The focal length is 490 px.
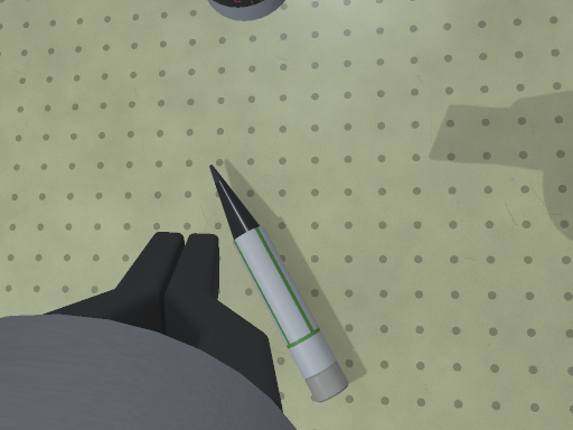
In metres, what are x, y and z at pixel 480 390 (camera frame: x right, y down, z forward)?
(0.095, 0.086, 0.242)

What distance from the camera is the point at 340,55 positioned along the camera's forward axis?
0.889ft

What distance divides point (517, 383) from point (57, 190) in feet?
0.878

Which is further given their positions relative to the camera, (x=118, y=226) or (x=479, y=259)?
(x=118, y=226)

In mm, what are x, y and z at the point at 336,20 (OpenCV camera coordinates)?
(28, -108, 273)

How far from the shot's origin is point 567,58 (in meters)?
0.253

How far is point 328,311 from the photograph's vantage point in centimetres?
25.7

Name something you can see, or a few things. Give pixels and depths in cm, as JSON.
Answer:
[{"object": "marker", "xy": [281, 298], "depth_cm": 24.3}]

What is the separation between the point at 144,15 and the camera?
29.1cm

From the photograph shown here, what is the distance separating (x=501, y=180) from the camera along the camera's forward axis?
0.252 m

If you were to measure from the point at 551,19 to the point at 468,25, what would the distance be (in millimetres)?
41

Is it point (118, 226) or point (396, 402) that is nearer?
point (396, 402)

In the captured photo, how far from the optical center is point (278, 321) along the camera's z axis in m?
0.244

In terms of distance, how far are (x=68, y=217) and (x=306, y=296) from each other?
0.472 feet

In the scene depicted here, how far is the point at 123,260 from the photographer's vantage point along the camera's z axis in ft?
0.908

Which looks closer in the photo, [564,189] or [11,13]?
[564,189]

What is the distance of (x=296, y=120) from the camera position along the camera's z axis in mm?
271

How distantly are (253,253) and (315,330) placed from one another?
4.9 centimetres
